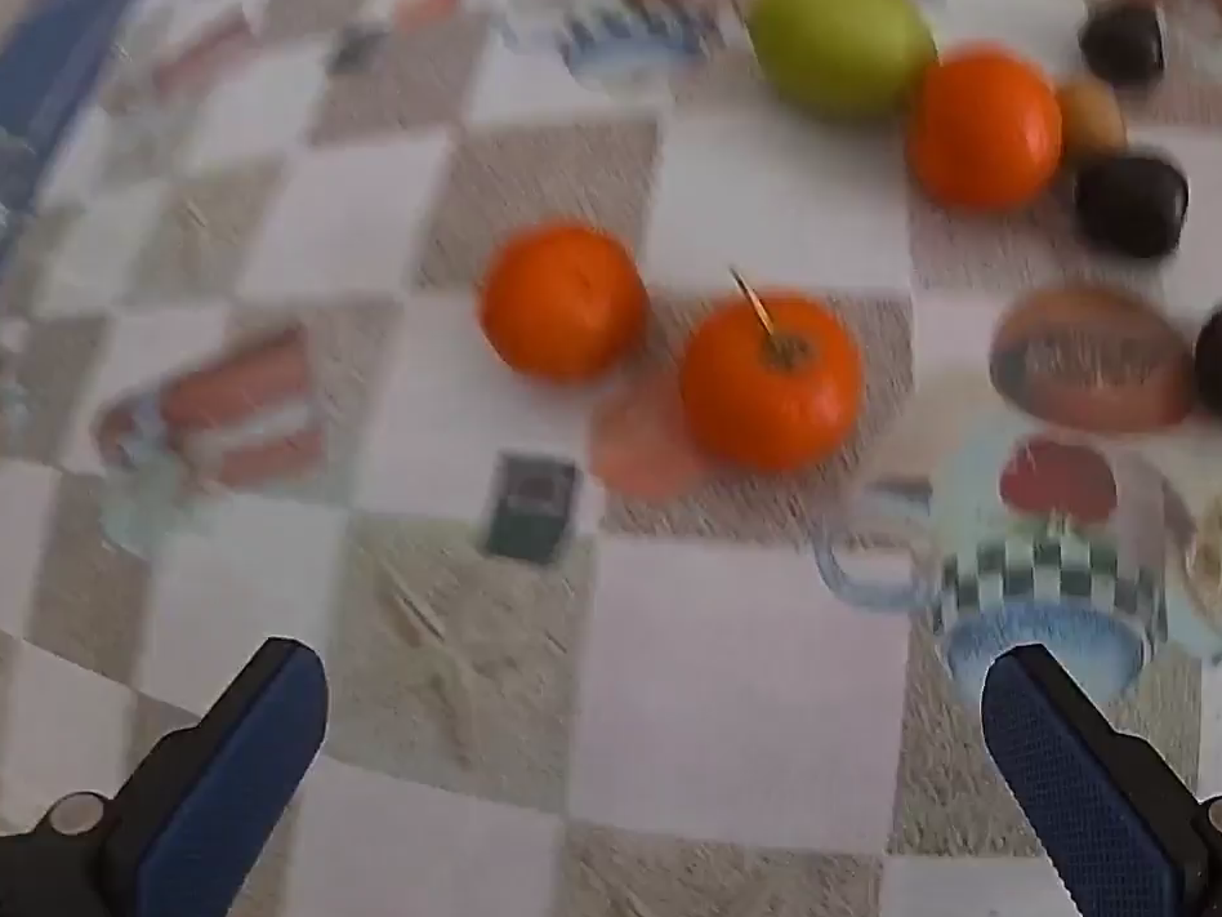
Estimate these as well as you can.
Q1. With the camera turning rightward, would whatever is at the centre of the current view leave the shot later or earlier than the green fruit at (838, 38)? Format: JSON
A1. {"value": "earlier"}

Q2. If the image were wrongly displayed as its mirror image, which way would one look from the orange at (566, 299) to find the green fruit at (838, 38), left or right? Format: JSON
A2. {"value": "left"}

